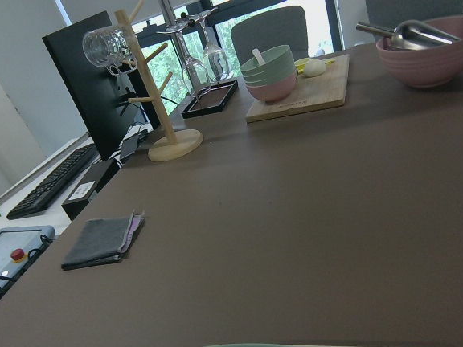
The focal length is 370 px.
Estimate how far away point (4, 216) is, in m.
1.181
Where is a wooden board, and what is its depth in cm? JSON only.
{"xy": [323, 91], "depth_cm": 90.5}
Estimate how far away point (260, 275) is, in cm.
49.1
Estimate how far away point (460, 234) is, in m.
0.444
